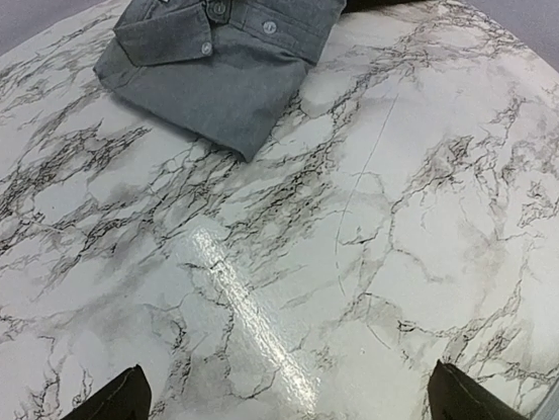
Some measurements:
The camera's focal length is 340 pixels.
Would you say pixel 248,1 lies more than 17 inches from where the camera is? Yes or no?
no
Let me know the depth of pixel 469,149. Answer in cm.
approx. 28.9 centimetres
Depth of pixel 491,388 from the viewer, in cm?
approx. 18.9 centimetres
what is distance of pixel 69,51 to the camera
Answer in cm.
approx. 35.1 centimetres
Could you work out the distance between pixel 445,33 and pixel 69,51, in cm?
approx. 50.1 centimetres
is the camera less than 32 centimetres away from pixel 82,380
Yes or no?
yes
